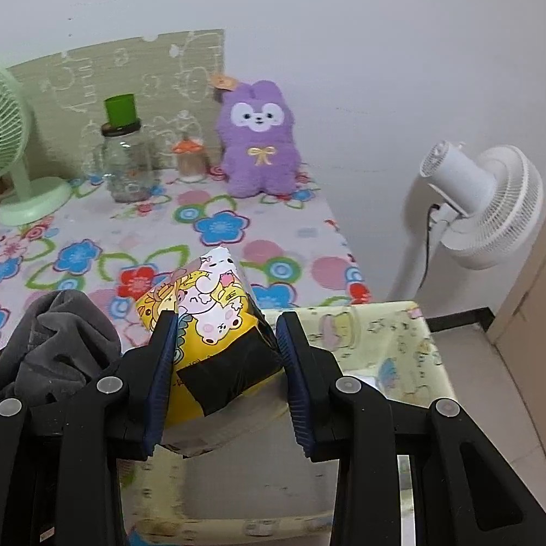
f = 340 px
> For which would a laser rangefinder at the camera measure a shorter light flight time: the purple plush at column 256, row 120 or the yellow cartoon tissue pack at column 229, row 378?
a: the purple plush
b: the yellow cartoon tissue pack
b
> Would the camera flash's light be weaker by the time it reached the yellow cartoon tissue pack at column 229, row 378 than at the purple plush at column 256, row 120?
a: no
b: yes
a
